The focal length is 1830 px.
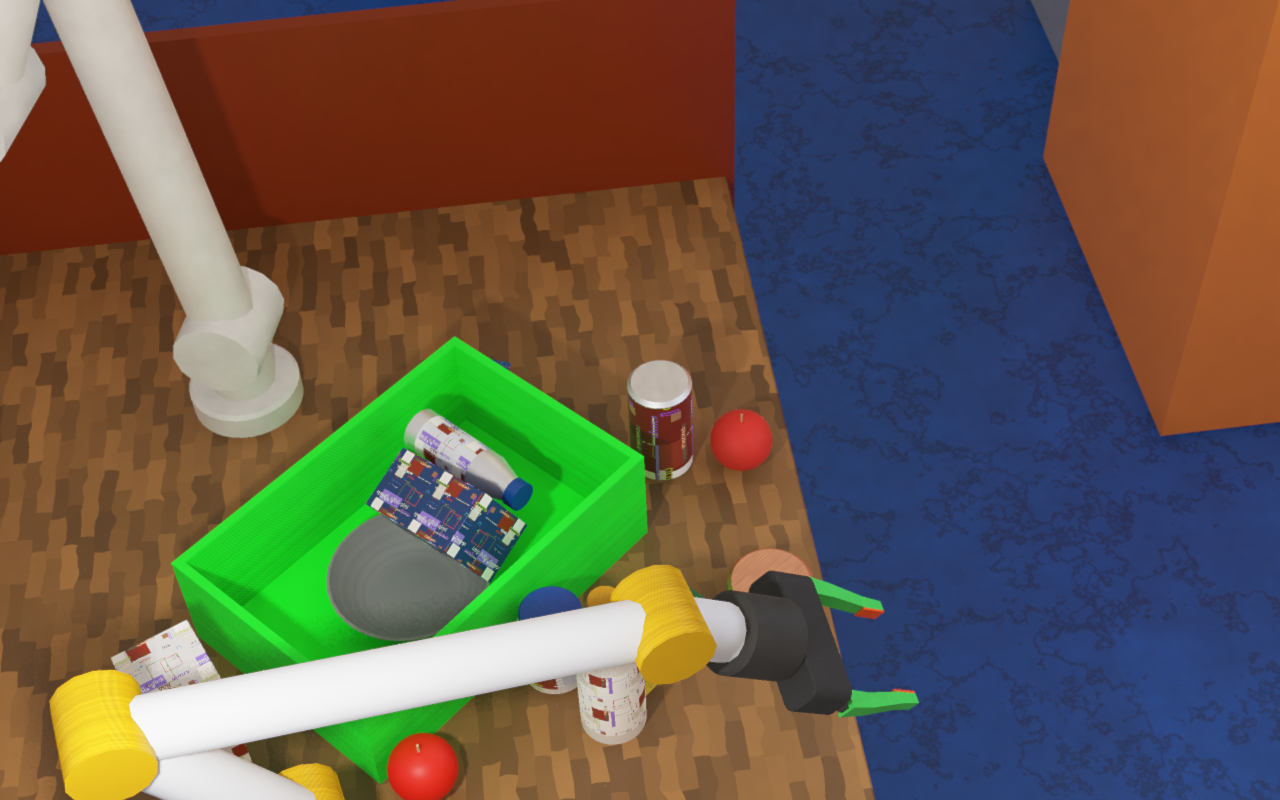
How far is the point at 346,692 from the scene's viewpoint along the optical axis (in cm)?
136.0

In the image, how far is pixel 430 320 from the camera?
209.3cm

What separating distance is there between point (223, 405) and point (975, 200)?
1641mm

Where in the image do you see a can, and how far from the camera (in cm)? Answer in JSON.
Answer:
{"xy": [661, 418], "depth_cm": 184.5}

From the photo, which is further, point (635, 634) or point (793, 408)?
point (793, 408)

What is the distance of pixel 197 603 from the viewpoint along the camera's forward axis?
68.58 inches

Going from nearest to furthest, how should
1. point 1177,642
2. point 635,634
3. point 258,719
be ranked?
1. point 258,719
2. point 635,634
3. point 1177,642

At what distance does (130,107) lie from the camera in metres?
1.68

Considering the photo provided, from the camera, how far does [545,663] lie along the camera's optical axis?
1.41m

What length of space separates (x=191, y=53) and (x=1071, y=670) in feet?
4.69

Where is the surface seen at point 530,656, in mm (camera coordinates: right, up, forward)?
(-84, -197, 1409)

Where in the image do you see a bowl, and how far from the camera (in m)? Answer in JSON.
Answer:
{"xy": [396, 583], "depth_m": 1.836}

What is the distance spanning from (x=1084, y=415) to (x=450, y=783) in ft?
4.97

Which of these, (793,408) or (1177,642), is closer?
(1177,642)

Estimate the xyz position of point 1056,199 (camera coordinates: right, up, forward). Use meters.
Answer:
(0.726, 0.349, 3.188)

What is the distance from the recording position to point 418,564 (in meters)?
1.85

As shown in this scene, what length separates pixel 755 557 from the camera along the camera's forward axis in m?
1.81

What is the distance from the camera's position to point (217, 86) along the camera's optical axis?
2048 mm

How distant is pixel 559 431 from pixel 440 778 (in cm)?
38.7
